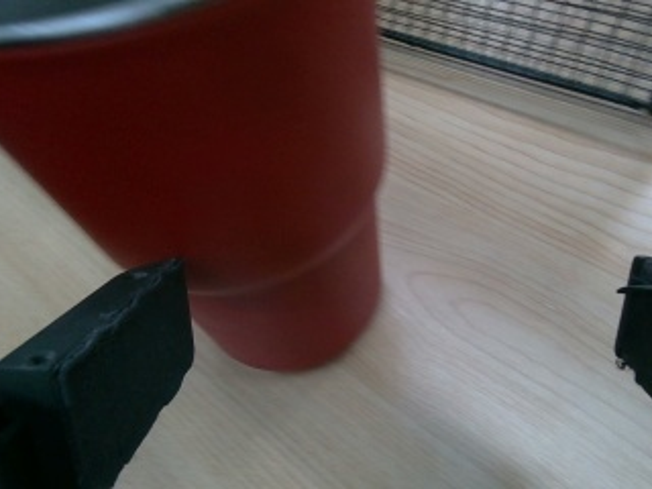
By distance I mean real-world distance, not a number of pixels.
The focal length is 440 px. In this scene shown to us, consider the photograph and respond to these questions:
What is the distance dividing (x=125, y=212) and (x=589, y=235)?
0.567ft

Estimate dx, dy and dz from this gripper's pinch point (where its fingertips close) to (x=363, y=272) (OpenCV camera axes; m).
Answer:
(-0.006, 0.003, 0.036)

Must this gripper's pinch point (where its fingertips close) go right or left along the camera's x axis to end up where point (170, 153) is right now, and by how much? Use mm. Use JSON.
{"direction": "left", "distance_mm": 46}

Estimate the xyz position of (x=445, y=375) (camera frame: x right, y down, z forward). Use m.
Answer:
(0.042, 0.046, 0.153)

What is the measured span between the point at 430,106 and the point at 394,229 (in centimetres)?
9.2

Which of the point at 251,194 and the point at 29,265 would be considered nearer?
the point at 251,194

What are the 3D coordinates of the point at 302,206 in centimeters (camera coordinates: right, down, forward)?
(-0.5, -0.8, 9.9)

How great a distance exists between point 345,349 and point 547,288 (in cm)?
8.2

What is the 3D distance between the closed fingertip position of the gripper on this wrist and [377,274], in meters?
0.054

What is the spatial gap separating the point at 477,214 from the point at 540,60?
0.441 ft

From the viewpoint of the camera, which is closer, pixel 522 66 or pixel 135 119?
pixel 135 119

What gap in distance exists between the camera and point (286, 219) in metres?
0.099

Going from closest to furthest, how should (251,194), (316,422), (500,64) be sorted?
(251,194) → (316,422) → (500,64)

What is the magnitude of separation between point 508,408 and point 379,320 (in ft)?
0.180

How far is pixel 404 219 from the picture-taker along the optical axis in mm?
201

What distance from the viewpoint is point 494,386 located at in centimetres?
14.7

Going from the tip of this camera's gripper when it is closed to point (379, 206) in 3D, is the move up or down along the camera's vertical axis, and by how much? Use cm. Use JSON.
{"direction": "up", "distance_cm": 2.4}

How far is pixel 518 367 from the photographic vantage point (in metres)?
0.149

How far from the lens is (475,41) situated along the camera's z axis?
0.284 meters

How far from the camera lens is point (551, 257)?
17.4 centimetres

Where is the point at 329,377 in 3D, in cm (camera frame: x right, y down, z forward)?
(0.1, 4.8, 16.1)

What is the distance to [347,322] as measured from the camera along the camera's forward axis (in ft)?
0.508

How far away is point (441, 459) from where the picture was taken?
13.7 cm

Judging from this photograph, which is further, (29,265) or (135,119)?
(29,265)

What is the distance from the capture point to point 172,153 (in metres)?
0.081

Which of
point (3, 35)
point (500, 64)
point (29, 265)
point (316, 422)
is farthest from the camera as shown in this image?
point (500, 64)
